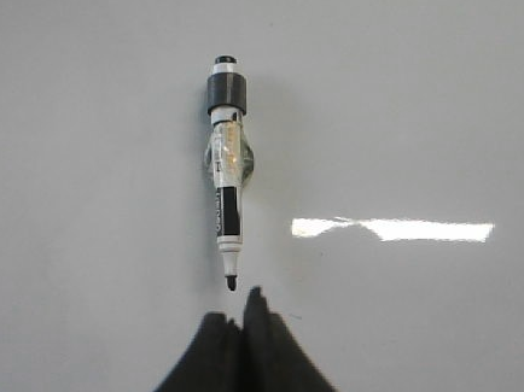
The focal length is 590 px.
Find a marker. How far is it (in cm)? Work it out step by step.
Position in the image: (228, 153)
Edge pixels: (229, 57), (229, 288)
Size in the image = 288 - 57 = 231 px
Physical size ~ 13.6 cm
Distance = focal length * physical size / size in the image = 590 * 13.6 / 231 = 34.7 cm
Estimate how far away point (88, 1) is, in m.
0.381
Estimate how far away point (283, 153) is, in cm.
36.5
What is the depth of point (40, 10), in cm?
38.1
